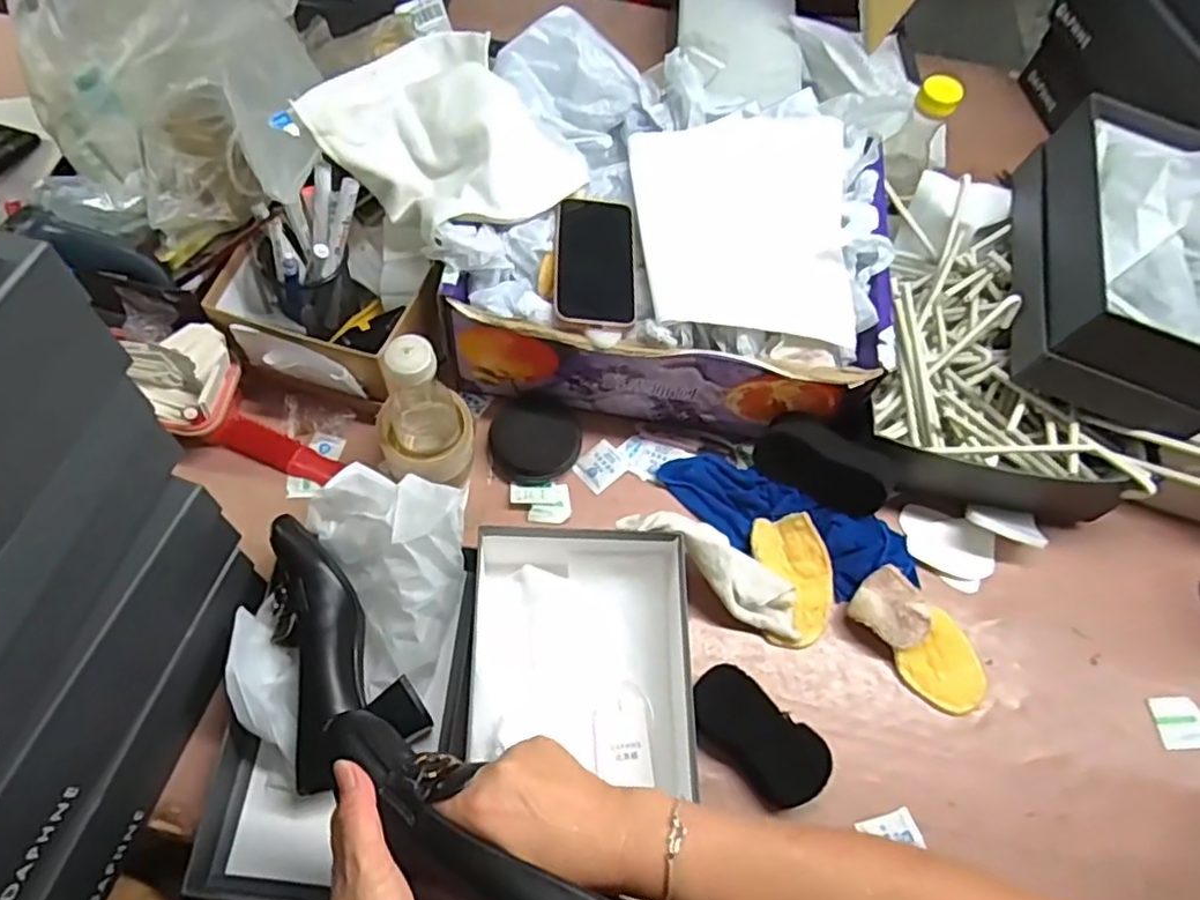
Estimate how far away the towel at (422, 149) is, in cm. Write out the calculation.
Edge pixels: (378, 58), (511, 225)
Physical size across the view ≈ 20.2 cm
Apparent size = √((511 − 378)² + (225 − 58)²) = 213 px
Focal length ≈ 700 px
Depth = focal length × physical size ÷ apparent size = 700 × 20.2 ÷ 213 = 66.4 cm
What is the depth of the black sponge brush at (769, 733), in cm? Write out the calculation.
Edge pixels: (695, 683), (818, 795)
Physical size across the view ≈ 14.4 cm
Apparent size = √((818 − 695)² + (795 − 683)²) = 166 px
Depth = focal length × physical size ÷ apparent size = 700 × 14.4 ÷ 166 = 60.7 cm
